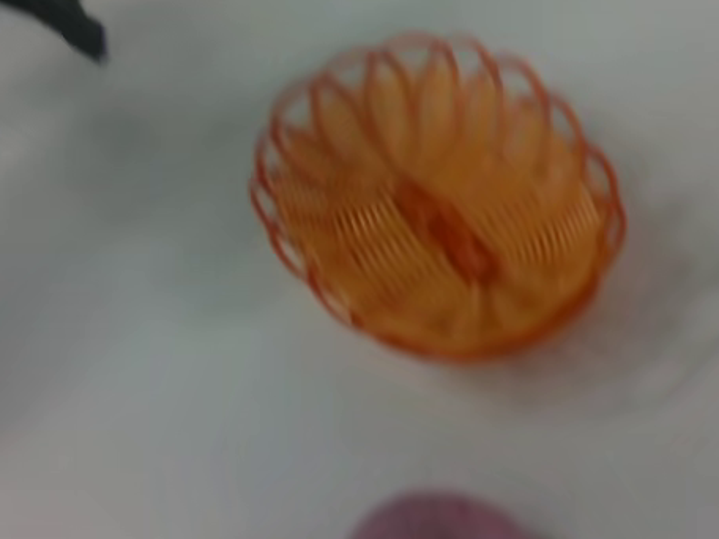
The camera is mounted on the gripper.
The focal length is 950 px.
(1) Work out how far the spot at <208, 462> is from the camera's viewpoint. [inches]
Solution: It's roughly 15.2 inches from the lens.
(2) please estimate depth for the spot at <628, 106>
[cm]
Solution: I'd estimate 41.7 centimeters.
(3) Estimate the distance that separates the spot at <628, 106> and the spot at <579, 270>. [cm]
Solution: Approximately 10.7 centimeters.
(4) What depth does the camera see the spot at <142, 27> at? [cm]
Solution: It's roughly 57.9 centimeters from the lens.
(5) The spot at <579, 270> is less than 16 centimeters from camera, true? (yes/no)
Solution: No.
